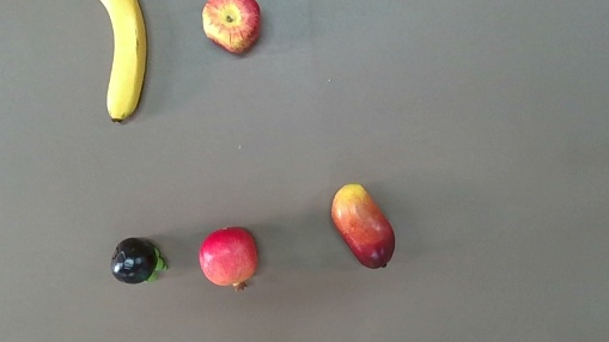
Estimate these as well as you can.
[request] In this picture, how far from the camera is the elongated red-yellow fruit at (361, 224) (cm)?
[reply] Looks like 60.2 cm.
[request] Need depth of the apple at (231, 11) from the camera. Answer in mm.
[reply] I'd say 537 mm.
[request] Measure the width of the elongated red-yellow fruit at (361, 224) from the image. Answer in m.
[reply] My estimate is 0.062 m.
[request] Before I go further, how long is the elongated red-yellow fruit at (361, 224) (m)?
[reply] About 0.115 m.
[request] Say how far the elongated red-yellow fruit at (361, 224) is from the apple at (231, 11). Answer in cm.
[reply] About 30.3 cm apart.
